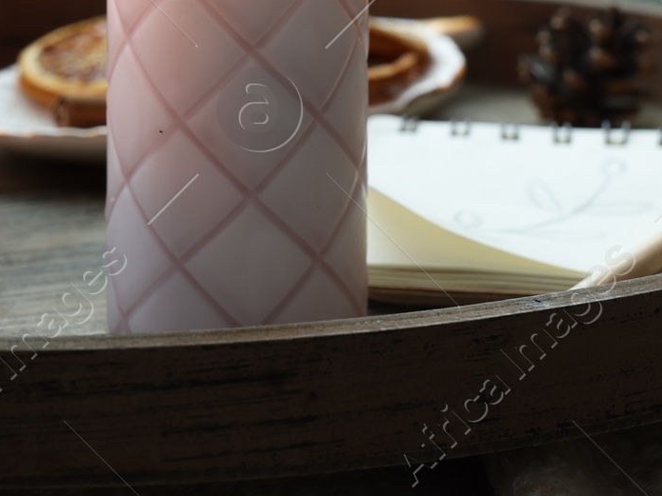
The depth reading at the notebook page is 0.879 metres.
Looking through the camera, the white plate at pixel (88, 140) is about 0.906 metres away.
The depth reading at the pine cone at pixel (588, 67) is 0.965 metres.
